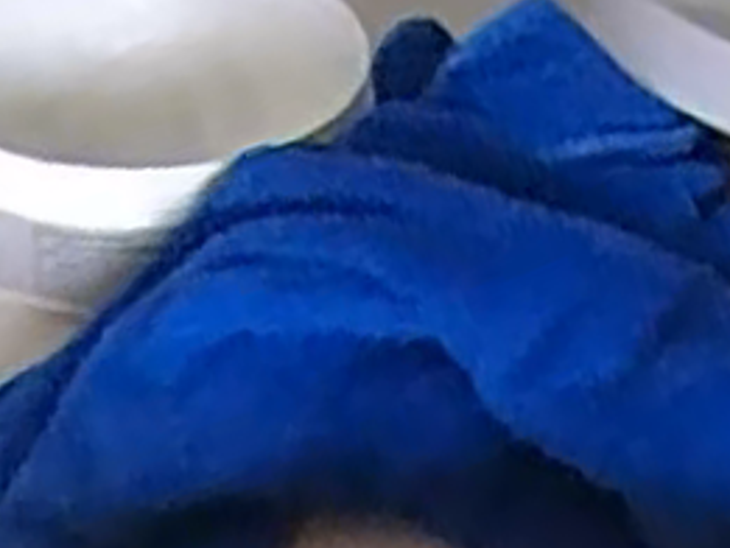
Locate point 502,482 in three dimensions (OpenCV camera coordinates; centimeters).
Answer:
(2.5, 3.7, 35.3)

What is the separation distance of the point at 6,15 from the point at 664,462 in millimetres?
213

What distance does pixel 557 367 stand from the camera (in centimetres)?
33.8

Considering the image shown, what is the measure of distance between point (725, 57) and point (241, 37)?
11.1cm

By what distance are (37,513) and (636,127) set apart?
0.509 ft

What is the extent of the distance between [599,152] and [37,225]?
4.58 inches

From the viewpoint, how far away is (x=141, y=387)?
1.159 feet

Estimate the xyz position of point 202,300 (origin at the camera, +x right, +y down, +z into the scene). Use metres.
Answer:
(-0.029, 0.005, 0.358)

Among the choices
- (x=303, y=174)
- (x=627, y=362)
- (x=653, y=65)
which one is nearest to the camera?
(x=627, y=362)

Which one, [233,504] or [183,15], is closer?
[233,504]

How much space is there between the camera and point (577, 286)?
34.8 cm

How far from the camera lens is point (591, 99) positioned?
421 mm

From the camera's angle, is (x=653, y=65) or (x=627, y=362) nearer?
(x=627, y=362)

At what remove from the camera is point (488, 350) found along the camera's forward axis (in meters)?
0.344

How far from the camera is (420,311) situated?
0.351m

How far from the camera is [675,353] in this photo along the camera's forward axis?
13.44 inches

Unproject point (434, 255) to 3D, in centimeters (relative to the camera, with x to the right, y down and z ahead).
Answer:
(1.3, -0.3, 35.3)

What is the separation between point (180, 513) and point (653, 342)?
8.9 cm

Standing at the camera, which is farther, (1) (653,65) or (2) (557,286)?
(1) (653,65)

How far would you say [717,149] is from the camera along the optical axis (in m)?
0.437

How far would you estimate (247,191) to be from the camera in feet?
1.234

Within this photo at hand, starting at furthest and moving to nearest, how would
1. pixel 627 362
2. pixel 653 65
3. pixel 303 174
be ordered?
pixel 653 65, pixel 303 174, pixel 627 362

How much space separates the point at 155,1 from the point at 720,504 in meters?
0.206
